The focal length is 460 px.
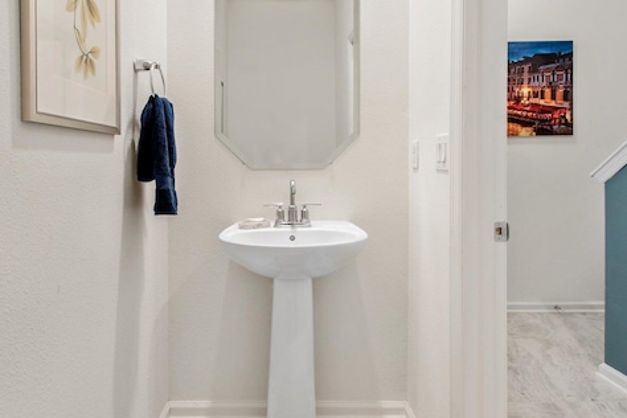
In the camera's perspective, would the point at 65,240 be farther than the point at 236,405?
No

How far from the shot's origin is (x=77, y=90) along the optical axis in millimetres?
1063

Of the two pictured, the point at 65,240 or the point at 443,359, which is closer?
the point at 65,240

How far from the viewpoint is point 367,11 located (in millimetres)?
1928

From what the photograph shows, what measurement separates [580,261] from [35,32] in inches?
144

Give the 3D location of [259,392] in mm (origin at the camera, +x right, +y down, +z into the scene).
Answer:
(-229, 780, 2020)

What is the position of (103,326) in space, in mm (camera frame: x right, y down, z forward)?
(-557, 310, 1247)

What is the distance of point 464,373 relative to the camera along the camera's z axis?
4.30 ft

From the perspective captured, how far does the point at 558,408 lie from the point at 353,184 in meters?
1.34

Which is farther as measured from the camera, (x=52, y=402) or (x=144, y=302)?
(x=144, y=302)

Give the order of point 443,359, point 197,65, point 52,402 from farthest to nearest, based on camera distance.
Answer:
point 197,65
point 443,359
point 52,402

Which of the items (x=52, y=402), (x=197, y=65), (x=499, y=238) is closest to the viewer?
(x=52, y=402)

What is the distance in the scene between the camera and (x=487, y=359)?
4.23ft

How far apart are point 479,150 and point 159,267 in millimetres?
1259

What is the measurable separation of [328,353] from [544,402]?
1008mm

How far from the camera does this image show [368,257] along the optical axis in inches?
78.4

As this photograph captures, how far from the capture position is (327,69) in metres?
1.96

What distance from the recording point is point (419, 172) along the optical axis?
5.82ft

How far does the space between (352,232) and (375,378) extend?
2.27ft

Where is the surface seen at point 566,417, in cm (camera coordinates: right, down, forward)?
(107, 88, 202)

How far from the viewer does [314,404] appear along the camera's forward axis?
5.69 feet

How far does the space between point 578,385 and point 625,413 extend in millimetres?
257

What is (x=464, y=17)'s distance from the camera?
4.14ft
